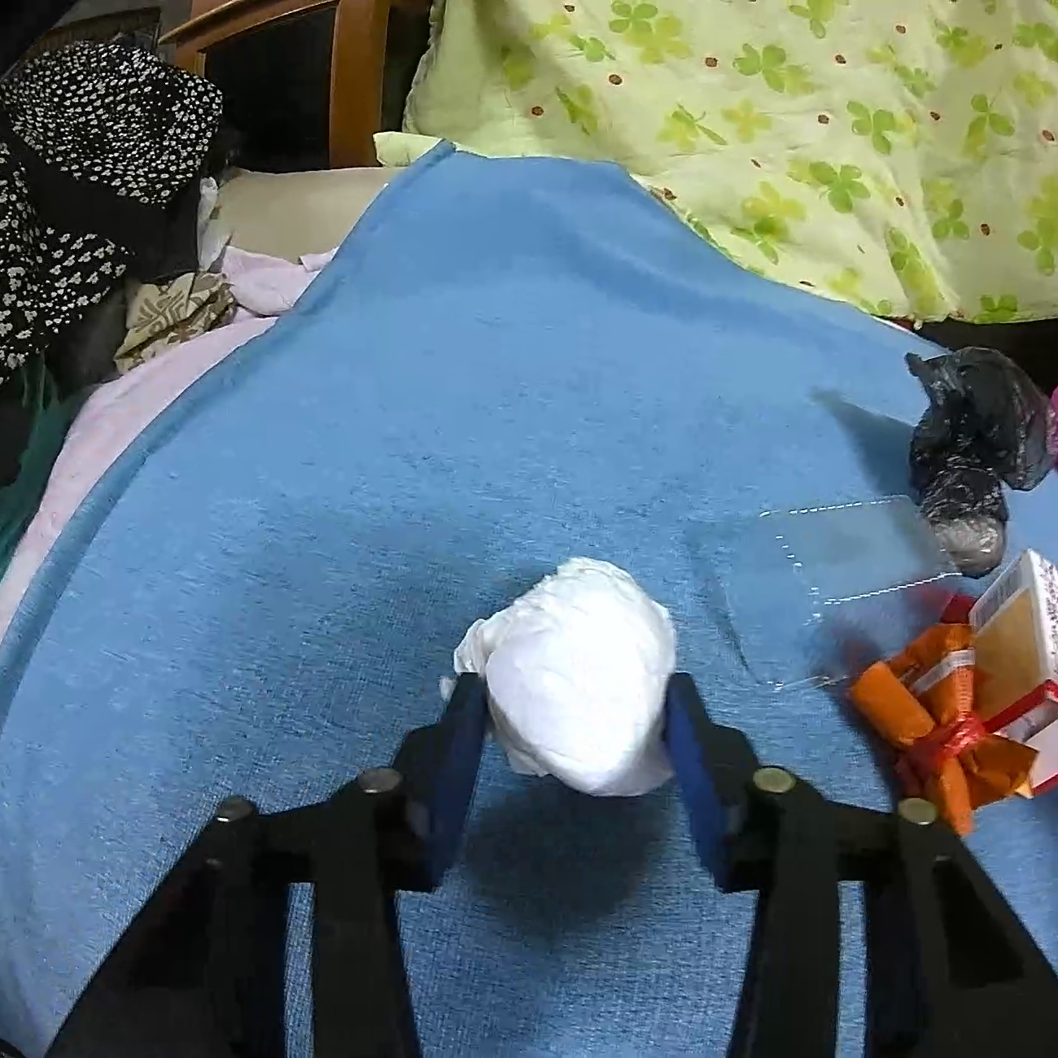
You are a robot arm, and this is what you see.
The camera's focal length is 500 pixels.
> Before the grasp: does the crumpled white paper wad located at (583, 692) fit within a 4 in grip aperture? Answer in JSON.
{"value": true}
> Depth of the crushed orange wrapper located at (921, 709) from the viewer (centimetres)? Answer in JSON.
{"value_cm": 12.7}
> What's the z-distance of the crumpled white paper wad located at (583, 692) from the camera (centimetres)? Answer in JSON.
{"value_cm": 10.3}
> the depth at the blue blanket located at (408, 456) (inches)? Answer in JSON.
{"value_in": 7.8}
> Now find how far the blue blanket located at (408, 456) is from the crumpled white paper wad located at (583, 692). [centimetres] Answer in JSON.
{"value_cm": 13.7}
